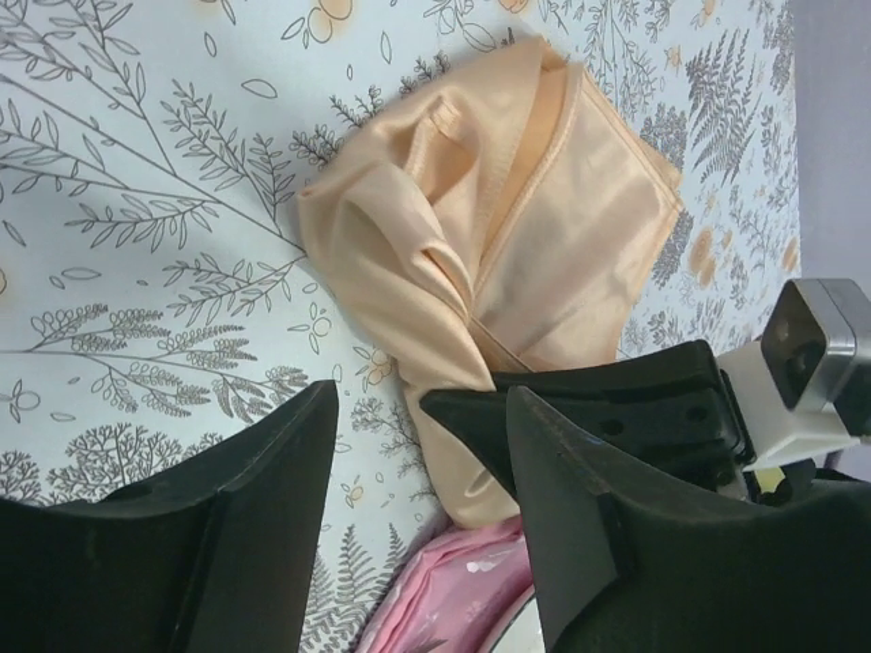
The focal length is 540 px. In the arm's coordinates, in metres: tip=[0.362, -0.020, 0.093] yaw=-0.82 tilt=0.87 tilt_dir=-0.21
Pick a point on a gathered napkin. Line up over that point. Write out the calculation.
Gathered napkin: pixel (487, 225)
Going straight down, the gripper lands at: (282, 320)
Offset right in the image ≈ 0.083 m
Offset up in the image ≈ 0.028 m
Image right, in the arm's axes = (cos(yaw), sin(yaw)) = (cos(-0.82), sin(-0.82)) = (0.682, -0.731)
Image up, in the arm's axes = (-sin(yaw), cos(yaw)) = (0.731, 0.682)
Move = offset right × image right + offset up × image up = 0.083 × (0.682, -0.731) + 0.028 × (0.731, 0.682) = (0.077, -0.042) m
Goal = tip + move = (0.362, -0.020) + (0.077, -0.042) = (0.439, -0.062) m
Distance to move = √(0.077² + (-0.042)²) = 0.088 m
Lined up already (within 0.02 m)? 0.088 ≥ 0.02, so no
